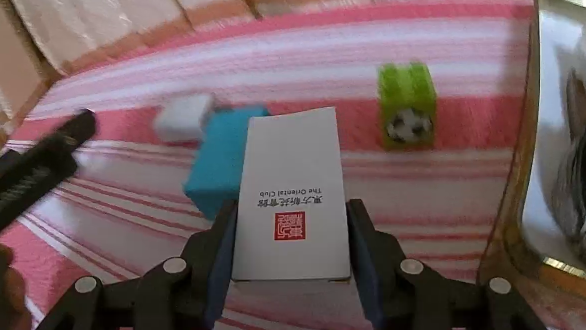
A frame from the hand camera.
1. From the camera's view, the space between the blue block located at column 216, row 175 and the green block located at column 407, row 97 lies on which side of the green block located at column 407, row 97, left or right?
left
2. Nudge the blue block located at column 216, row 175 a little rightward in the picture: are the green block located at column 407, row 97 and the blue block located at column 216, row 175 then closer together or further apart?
closer together
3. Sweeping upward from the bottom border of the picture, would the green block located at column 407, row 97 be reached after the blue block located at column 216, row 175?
yes
